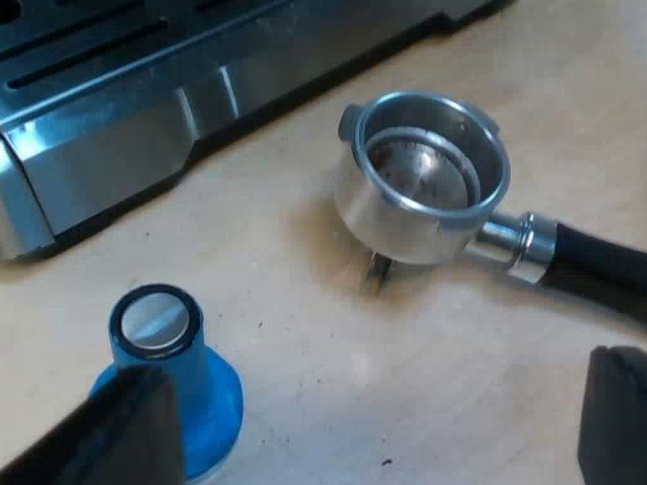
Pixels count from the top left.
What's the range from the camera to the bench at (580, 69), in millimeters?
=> Roughly 411 mm.
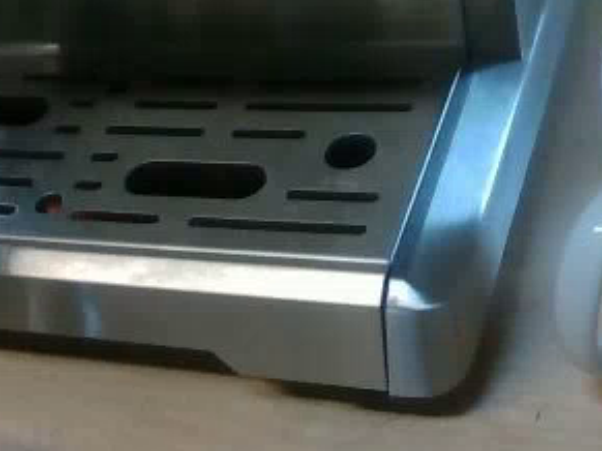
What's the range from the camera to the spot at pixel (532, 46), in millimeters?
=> Roughly 489 mm.
